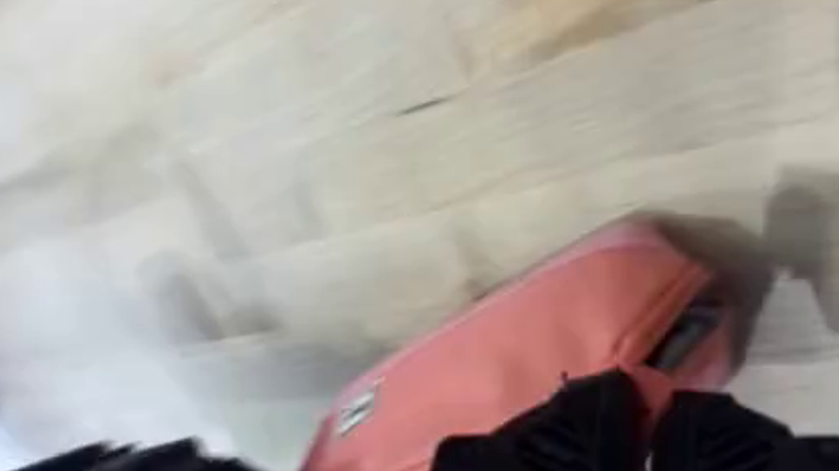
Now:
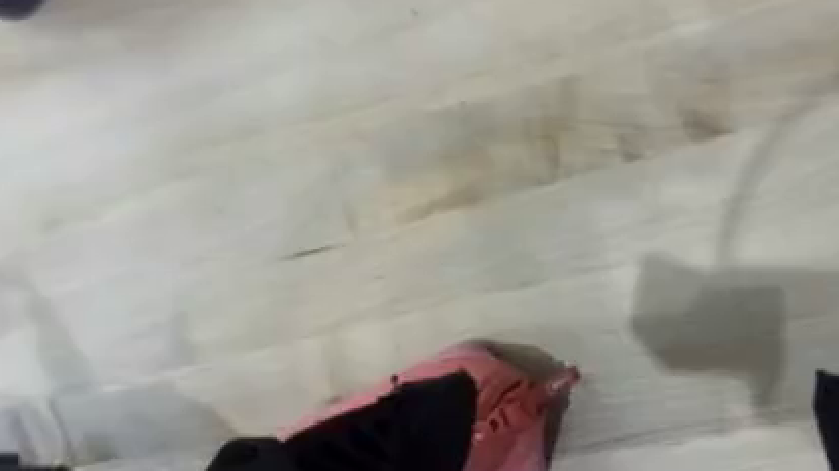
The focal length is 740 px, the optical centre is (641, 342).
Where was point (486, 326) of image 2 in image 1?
[643, 198]
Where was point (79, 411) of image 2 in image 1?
[239, 279]
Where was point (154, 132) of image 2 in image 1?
out of view
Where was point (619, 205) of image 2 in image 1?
[827, 25]
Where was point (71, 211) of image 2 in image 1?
[179, 62]
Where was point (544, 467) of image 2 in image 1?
[719, 380]
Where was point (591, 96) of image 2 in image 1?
out of view
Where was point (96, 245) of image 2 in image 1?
[211, 102]
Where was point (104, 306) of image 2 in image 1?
[234, 170]
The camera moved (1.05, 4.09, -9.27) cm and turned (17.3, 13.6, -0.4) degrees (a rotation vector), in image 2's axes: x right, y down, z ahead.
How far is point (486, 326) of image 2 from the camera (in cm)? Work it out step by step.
In image 1: (643, 198)
Lens distortion: small
Without the rotation = (643, 198) rotated by (-17.3, -13.6, 0.4) degrees = (464, 423)
Parallax in y = 423 - 326 = 97 px
Pixels from centre = 423 - 342 = 81 px
Depth = (focal length * move down - pixels from centre * move ahead) / parallax = (740 * 4.09 - 81 * (-9.27)) / 97 = (3026.6 - (-750.87)) / 97 = 3777.47 / 97 = 38.9 cm
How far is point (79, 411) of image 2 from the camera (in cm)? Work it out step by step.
In image 1: (239, 279)
Lens distortion: small
Without the rotation = (239, 279) rotated by (-17.3, -13.6, 0.4) degrees = (-42, 512)
Parallax in x = -42 - 79 = -121 px
Pixels from centre = -42 - 641 = -683 px
Depth = (focal length * move right - pixels from centre * move ahead) / parallax = (740 * 1.05 - (-683) * (-9.27)) / (-121) = (777 - 6331.41) / (-121) = -5554.41 / (-121) = 45.9 cm
